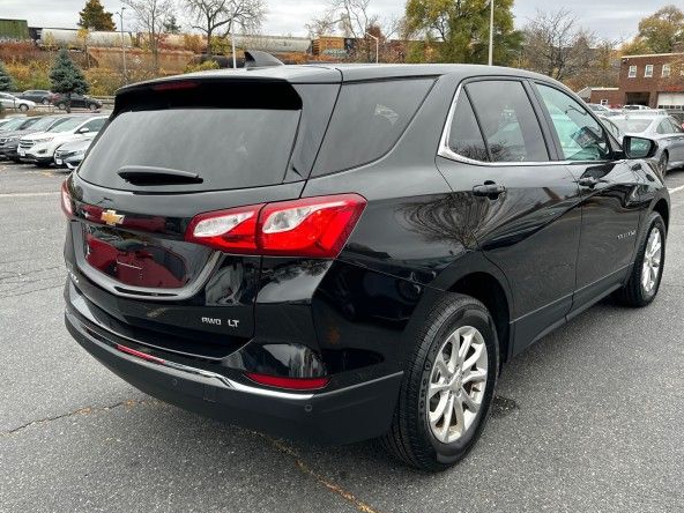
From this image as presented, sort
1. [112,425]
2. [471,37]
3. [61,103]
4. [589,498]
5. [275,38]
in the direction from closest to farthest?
1. [589,498]
2. [112,425]
3. [61,103]
4. [471,37]
5. [275,38]

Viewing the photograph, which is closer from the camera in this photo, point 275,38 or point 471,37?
point 471,37

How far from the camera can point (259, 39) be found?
6630cm

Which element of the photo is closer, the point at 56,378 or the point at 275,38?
the point at 56,378

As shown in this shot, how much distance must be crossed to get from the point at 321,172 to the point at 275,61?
3.70 feet

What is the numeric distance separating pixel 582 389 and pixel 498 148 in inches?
59.0

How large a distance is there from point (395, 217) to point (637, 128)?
14024 millimetres

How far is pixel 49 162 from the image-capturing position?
19.4m

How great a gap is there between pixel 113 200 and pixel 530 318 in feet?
6.91

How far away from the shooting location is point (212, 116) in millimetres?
2471

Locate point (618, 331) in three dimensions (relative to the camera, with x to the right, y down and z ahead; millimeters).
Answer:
(1967, 529, 4367)

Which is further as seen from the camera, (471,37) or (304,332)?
(471,37)

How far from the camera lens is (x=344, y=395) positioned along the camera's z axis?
218 cm

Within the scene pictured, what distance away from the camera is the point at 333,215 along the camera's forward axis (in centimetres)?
210

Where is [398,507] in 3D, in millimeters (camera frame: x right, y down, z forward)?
(224, 1007, 2451)

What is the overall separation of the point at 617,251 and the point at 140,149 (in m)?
3.09

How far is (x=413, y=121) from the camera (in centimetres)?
253

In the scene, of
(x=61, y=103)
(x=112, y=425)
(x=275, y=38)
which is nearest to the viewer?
(x=112, y=425)

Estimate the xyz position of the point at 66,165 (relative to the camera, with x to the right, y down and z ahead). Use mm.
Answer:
(-8296, -2731, 18168)

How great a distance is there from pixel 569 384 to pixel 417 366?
1578 mm

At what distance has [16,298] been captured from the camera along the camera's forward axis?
17.1ft

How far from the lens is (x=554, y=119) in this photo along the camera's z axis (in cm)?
354

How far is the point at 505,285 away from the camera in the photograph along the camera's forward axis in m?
2.89
